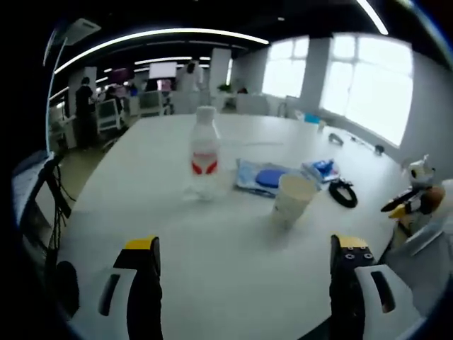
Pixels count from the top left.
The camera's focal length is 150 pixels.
**On a slide of this picture viewed from its printed side, which way from the paper cup @ <298, 190> is the bottle @ <205, 141>, right or left?**
Left

**Seen from the camera, which direction should I sweep my arm to get from the bottle @ <205, 141> over to the paper cup @ <298, 190>: right or left?**
Right

